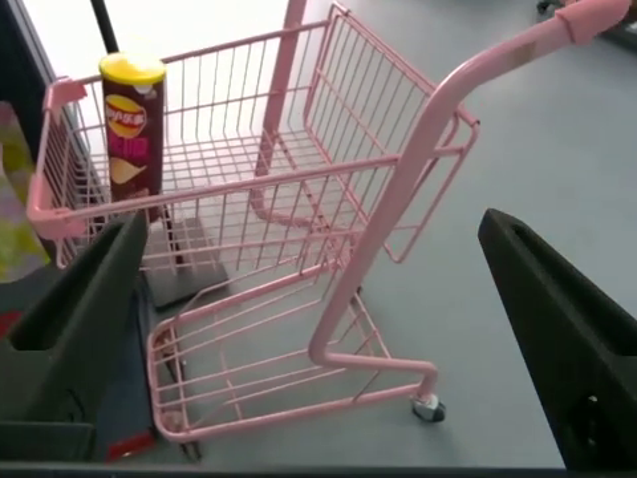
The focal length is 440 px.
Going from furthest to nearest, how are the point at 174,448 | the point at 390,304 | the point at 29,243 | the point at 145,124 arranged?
the point at 390,304 → the point at 174,448 → the point at 29,243 → the point at 145,124

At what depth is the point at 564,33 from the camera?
0.412 metres

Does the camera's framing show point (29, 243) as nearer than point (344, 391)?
Yes

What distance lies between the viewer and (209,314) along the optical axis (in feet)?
3.533

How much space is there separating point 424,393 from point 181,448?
559mm

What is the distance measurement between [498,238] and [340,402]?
2.980ft

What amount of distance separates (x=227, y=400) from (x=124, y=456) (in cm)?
24.8

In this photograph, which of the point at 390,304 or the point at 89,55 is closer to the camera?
the point at 390,304

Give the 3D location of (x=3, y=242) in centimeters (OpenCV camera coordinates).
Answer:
(-44.0, 0.5, 56.9)

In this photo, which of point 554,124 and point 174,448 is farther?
point 554,124

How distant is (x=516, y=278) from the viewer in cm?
10.6

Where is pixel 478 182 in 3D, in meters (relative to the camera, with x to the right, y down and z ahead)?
(0.593, -0.211, 1.697)

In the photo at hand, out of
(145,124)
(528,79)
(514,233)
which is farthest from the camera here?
(528,79)

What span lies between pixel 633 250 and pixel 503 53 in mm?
1465

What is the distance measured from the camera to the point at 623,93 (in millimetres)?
2199

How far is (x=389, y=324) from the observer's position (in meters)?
1.273

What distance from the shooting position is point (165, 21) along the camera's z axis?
242.1 cm

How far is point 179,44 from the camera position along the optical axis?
226.4 centimetres

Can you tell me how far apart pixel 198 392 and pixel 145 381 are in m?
0.138

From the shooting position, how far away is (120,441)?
0.829m

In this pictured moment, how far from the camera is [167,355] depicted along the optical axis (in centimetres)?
97.3

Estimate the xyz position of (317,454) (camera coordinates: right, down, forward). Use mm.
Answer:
(-4, 508, 1031)

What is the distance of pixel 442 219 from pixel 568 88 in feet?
3.984
